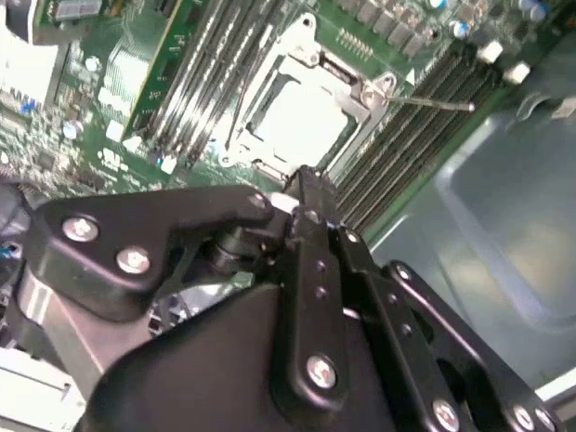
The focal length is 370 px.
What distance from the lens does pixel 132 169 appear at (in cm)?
24.4

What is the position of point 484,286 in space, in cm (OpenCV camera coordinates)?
(8.9, 3.2, 16.8)

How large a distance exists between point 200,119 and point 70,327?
0.178 meters

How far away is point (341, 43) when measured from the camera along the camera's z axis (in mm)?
200

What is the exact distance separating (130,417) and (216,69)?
7.61 inches

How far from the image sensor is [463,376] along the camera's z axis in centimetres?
9.4

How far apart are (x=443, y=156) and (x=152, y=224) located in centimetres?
20.3

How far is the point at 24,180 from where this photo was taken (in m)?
0.250

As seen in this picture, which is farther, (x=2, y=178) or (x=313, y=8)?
(x=2, y=178)

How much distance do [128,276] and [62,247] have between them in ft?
0.040

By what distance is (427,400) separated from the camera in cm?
6.7

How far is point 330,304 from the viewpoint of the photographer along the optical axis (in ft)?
0.266

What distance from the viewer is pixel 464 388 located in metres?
0.093

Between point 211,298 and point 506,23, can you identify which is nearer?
point 506,23

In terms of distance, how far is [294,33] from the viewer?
197 millimetres

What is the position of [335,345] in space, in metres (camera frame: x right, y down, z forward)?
(0.009, 0.025, 0.070)

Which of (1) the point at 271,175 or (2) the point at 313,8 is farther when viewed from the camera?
(1) the point at 271,175

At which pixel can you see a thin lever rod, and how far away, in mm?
[432,103], 215 mm
